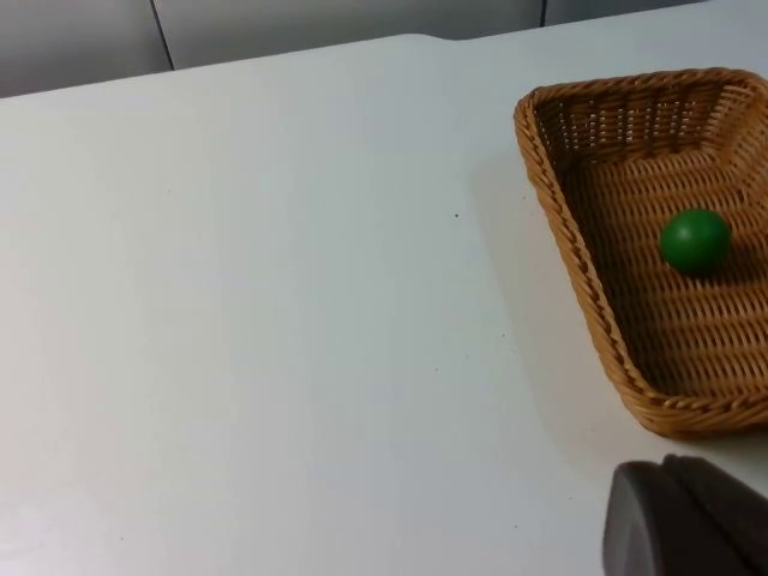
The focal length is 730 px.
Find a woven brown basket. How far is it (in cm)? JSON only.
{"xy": [565, 227], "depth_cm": 47.5}
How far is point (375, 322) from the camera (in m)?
0.507
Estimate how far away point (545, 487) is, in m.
0.420
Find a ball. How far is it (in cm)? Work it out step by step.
Location: (696, 240)
Opposite edges: (694, 209), (694, 274)
Apparent size = 274 - 209 = 65 px
Actual size ≈ 4.3 cm
Distance = focal length × actual size / apparent size = 730 × 4.3 / 65 = 48.3 cm
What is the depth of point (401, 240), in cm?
55.8
